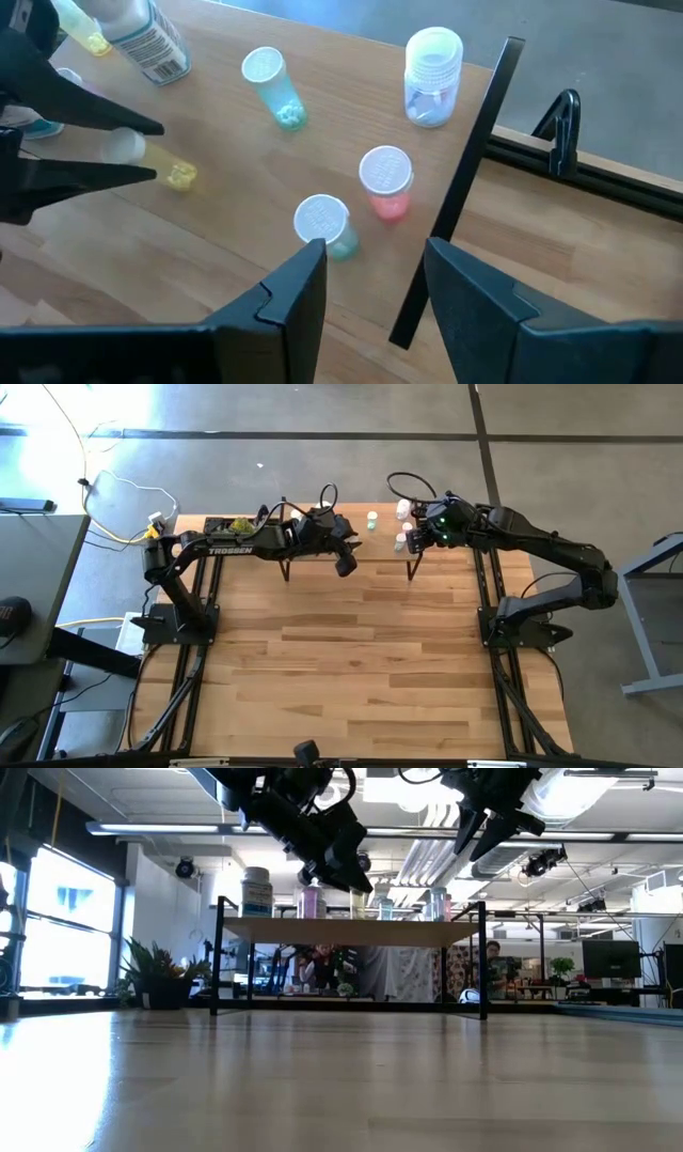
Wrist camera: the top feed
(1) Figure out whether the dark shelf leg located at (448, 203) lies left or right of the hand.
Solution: right
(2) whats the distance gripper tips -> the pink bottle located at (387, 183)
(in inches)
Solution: ~2.7 in
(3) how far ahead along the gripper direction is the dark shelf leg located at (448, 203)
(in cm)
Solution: ~8.3 cm
